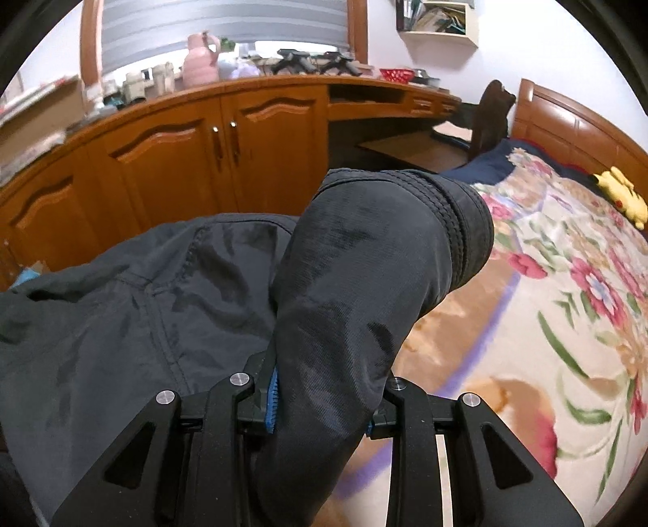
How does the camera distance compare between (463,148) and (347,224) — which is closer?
(347,224)

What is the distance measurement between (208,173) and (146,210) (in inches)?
8.34

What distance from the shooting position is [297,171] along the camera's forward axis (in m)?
0.847

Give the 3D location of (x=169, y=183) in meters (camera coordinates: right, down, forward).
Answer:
(-0.413, -0.238, 0.580)

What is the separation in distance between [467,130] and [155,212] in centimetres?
149.9

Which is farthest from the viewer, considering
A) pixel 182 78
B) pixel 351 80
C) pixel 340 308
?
pixel 351 80

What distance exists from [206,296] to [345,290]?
0.339ft

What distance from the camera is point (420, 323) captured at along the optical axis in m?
0.239

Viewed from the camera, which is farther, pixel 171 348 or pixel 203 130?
pixel 203 130

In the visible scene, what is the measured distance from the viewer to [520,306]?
0.800 ft

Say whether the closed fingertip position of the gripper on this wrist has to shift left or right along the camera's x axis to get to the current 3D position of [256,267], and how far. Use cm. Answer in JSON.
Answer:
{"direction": "left", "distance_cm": 3.9}

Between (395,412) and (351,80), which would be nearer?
(395,412)

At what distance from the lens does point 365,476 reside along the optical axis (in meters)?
0.133

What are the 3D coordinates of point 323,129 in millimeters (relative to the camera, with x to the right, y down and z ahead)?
(26, -504, 807)

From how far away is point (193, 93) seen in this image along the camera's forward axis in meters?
0.473

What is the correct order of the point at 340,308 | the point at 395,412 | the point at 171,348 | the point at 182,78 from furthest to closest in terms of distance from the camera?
the point at 182,78, the point at 171,348, the point at 340,308, the point at 395,412

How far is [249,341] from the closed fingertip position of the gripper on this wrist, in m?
0.042

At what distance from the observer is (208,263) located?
160 millimetres

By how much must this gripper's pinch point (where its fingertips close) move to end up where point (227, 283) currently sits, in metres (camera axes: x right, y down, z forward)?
(-0.058, -0.027, 0.023)

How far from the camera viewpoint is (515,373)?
18.0cm

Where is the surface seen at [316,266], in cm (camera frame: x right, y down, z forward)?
(0.0, -0.1, 10.2)

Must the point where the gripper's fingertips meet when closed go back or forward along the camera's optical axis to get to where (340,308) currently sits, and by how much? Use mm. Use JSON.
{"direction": "back", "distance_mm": 42}

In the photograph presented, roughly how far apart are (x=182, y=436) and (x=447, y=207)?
149 millimetres

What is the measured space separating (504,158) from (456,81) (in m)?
0.984

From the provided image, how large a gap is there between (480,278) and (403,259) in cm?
26.7

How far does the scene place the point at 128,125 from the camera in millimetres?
408

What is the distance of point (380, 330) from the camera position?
0.086 meters
